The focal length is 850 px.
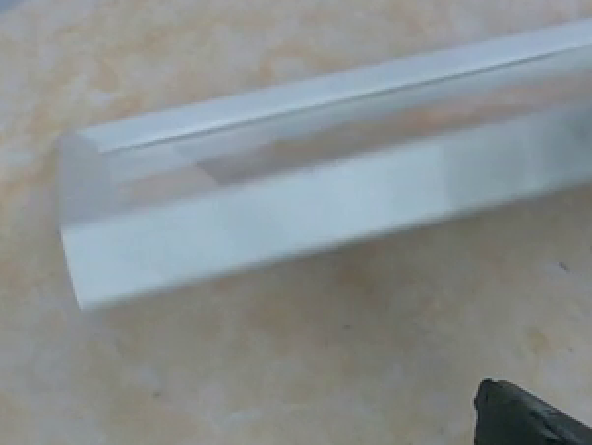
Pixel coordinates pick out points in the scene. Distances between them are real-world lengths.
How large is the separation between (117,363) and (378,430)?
170 millimetres

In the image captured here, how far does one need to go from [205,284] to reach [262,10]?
0.737ft

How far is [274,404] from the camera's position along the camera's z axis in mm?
530

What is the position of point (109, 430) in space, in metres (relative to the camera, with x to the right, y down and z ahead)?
(-0.116, 0.129, 0.511)

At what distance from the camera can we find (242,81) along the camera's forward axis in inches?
24.74

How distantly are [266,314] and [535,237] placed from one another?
0.640ft

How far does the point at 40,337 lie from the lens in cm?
53.1

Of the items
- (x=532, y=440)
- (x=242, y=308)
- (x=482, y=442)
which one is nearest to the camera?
(x=532, y=440)

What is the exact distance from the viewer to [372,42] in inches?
25.76

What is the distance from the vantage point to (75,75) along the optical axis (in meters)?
0.615

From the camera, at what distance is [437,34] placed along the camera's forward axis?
663mm

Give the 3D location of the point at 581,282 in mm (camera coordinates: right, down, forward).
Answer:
(191, 42, 589)

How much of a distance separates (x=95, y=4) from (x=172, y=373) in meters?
0.291

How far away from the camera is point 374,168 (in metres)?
0.287

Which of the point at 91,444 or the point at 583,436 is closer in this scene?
the point at 583,436

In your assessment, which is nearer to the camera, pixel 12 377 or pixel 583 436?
pixel 583 436

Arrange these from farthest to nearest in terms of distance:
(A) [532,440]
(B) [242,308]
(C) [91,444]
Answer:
(B) [242,308] > (C) [91,444] > (A) [532,440]

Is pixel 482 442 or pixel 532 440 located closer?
pixel 532 440

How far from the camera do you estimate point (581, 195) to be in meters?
0.617

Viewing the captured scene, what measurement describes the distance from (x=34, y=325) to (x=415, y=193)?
330 millimetres

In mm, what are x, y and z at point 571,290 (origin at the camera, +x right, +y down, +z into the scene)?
(184, 47, 586)

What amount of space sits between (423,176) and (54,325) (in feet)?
1.069

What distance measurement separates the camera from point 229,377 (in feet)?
1.751
